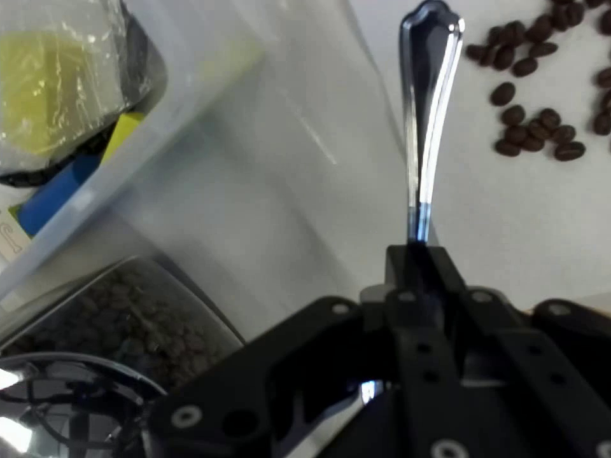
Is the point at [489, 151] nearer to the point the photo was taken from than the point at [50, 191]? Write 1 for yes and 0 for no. 1
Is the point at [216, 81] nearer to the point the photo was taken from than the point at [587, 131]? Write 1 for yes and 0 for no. 0
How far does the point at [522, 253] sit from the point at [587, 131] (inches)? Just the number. 2.5
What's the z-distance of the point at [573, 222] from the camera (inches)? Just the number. 8.4
